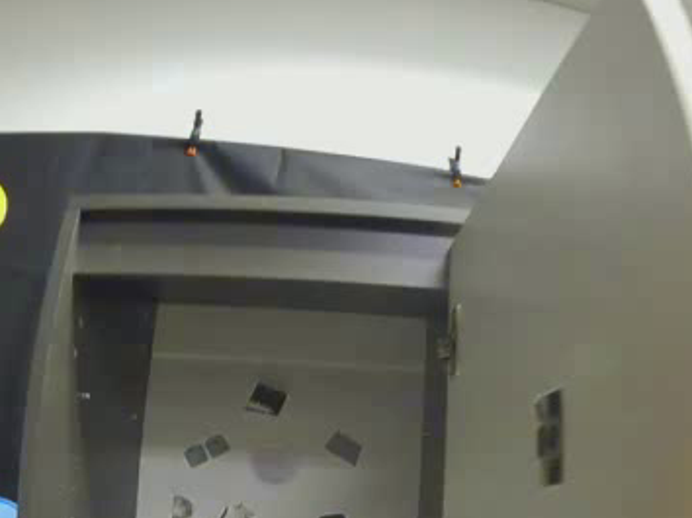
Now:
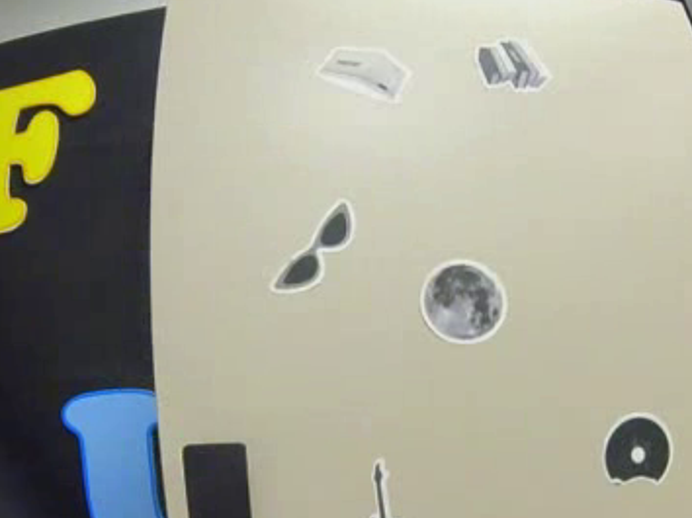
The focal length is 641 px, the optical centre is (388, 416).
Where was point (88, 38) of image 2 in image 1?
[11, 149]
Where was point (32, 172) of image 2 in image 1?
out of view
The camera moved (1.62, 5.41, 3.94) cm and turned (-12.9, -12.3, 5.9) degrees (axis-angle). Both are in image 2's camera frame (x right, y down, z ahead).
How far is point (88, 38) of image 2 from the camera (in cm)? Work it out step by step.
Same point in image 1: (11, 149)
Lens distortion: too large to triangulate
Depth ≈ 78.5 cm
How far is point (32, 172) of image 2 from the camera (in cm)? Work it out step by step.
Same point in image 1: out of view, so can't triangulate
Depth ≈ 78.3 cm
